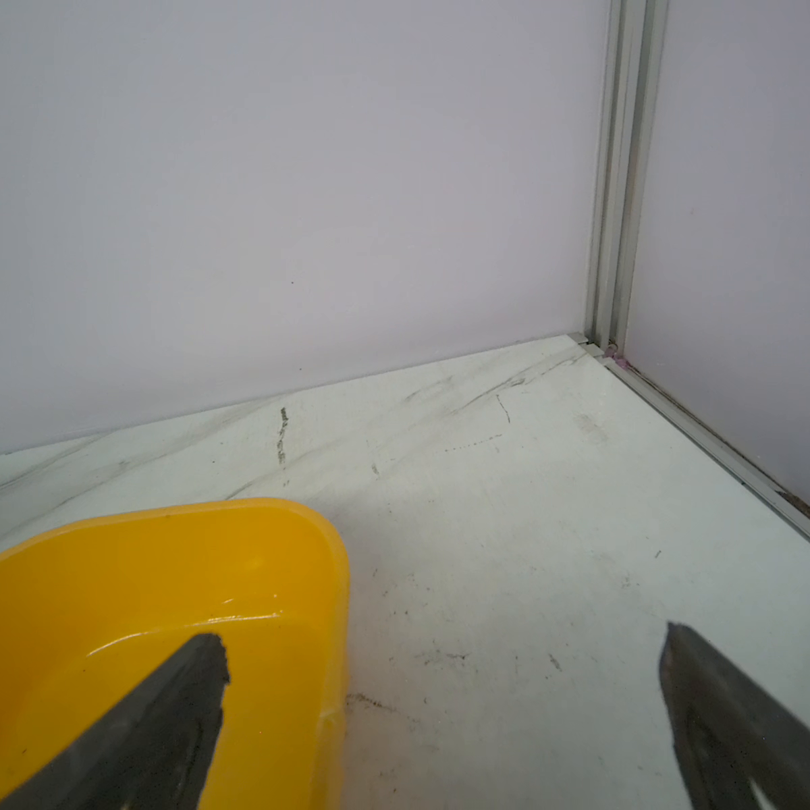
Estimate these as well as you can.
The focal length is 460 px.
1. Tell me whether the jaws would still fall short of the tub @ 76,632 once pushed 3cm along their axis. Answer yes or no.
yes
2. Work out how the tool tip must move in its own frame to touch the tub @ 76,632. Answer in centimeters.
left: 16.1, then down: 9.7, then forward: 7.8
